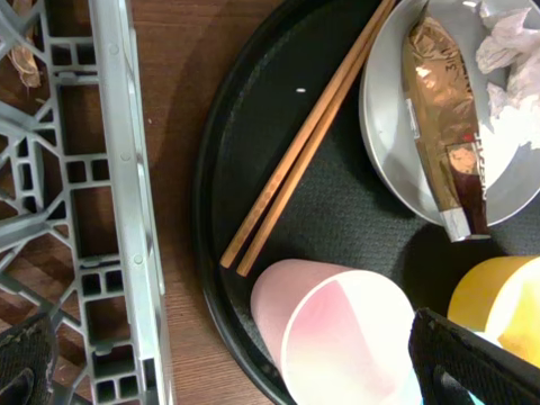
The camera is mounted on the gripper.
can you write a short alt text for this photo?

a black tray holding cups, chopsticks and a bowl with a wrapper and tissue sits on a wooden surface beside a grey plastic rack.

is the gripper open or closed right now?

it's open, with its two black fingers well apart.

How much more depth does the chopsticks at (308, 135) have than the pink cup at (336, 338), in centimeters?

roughly 4.9cm

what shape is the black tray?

round

